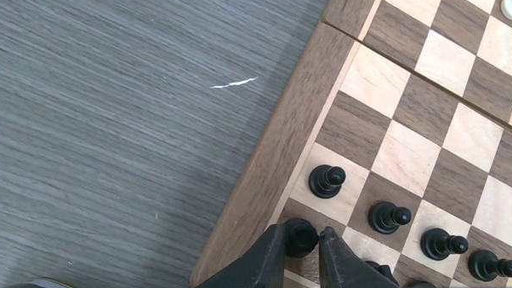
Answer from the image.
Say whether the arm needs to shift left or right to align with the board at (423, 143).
Right.
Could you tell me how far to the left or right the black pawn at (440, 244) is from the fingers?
Right 6.6 cm.
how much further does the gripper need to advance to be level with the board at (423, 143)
About 5.7 cm.
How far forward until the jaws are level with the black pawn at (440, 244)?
About 0.9 cm.
